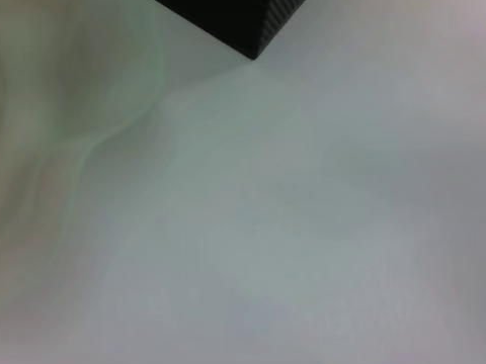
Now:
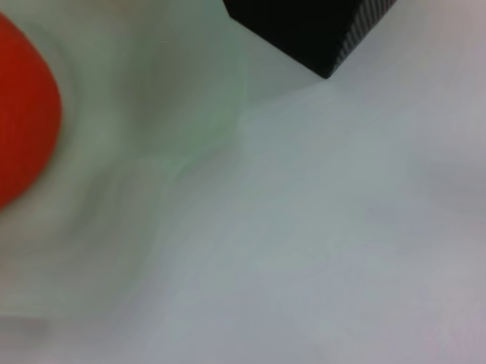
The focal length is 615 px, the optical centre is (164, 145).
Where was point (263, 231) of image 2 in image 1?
[194, 214]
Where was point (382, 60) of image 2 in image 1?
[308, 40]
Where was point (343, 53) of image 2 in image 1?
[268, 32]
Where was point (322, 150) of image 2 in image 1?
[251, 131]
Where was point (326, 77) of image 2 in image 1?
[253, 58]
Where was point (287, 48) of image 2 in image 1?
[213, 31]
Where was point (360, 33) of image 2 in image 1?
[284, 14]
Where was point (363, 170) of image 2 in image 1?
[292, 149]
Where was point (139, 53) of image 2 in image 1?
[63, 40]
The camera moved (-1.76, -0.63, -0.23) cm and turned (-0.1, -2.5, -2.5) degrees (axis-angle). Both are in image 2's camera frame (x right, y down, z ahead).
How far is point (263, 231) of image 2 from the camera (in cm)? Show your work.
Same point in image 1: (194, 214)
Lens distortion: small
Without the rotation = (194, 214) rotated by (0.1, 2.5, 2.5) degrees = (218, 215)
Disparity in x = 218 - 263 = -45 px
Pixels from centre = 218 - 164 = 54 px
Depth = (focal length × move right - pixels from centre × move ahead) / disparity = (615 × (-1.76) - 54 × (-0.23)) / (-45) = (-1082.4 - (-12.42)) / (-45) = -1069.98 / (-45) = 23.8 cm
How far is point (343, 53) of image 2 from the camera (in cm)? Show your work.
Same point in image 1: (268, 32)
Lens distortion: small
Without the rotation = (268, 32) rotated by (0.1, 2.5, 2.5) degrees = (301, 35)
Disparity in x = 301 - 343 = -42 px
Pixels from centre = 301 - 164 = 137 px
Depth = (focal length × move right - pixels from centre × move ahead) / disparity = (615 × (-1.76) - 137 × (-0.23)) / (-42) = (-1082.4 - (-31.51)) / (-42) = -1050.89 / (-42) = 25.0 cm
